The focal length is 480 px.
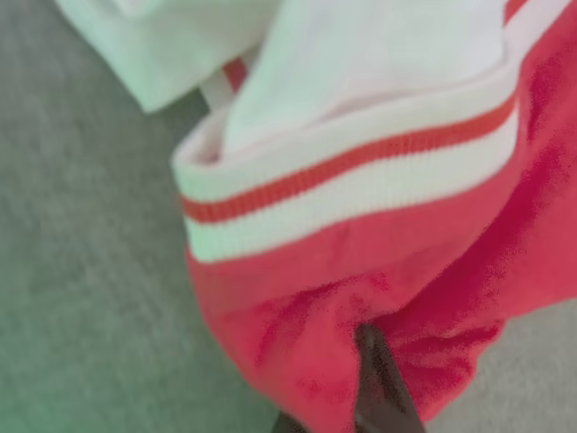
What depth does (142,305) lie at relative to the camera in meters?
0.083

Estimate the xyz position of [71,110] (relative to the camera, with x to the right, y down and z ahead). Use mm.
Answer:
(-32, -16, 80)

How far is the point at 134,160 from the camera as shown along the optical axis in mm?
84

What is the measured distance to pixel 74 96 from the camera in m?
0.081

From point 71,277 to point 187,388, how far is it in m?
0.027

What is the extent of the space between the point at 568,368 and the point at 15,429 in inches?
6.01

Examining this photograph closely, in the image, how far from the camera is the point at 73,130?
80 millimetres

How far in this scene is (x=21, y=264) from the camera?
0.076 m

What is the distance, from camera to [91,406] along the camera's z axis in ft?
0.260

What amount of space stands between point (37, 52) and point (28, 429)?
0.185 ft

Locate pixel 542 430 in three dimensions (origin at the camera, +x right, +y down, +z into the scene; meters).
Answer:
(0.082, 0.069, 0.139)

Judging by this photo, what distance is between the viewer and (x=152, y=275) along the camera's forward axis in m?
0.084

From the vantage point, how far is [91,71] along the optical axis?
82 mm

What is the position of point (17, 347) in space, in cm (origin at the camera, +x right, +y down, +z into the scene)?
(-4.0, 2.0, 7.5)

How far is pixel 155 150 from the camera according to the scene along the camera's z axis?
0.279ft
